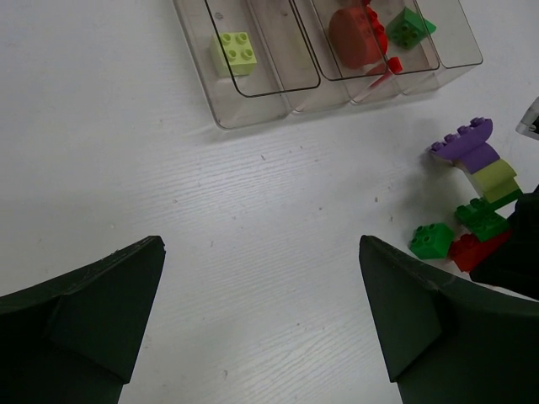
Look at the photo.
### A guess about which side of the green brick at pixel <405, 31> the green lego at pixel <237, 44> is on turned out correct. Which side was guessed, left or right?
left

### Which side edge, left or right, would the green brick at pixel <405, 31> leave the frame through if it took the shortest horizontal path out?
right

